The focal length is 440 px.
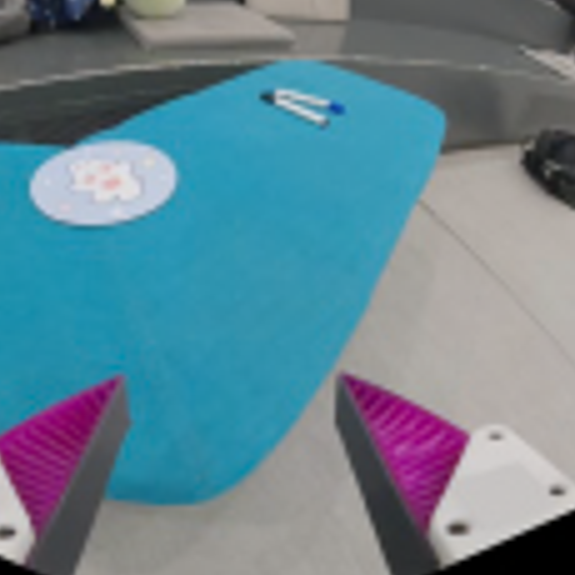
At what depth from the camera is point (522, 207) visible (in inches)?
62.26

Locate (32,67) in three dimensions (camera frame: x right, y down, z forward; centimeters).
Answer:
(-59.0, -49.8, 79.8)

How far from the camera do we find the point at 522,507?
0.250ft

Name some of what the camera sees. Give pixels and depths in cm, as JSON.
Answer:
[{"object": "teal mat", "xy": [177, 237], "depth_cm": 47.9}]

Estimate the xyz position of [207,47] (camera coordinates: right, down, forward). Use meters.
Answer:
(-0.201, -0.626, 1.012)

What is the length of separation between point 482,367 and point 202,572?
78.0cm

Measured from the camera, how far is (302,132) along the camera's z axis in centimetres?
71.9

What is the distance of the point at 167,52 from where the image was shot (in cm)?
95.2

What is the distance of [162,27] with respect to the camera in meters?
1.00

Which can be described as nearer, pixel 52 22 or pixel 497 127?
pixel 52 22

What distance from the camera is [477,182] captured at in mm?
1654

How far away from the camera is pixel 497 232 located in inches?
56.10

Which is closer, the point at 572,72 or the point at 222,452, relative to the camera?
the point at 222,452

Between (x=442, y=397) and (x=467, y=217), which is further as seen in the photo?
(x=467, y=217)

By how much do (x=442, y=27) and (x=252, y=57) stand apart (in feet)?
5.27

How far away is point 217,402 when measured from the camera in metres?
0.35

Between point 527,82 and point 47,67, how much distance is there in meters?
1.95

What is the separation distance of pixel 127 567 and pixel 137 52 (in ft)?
3.67
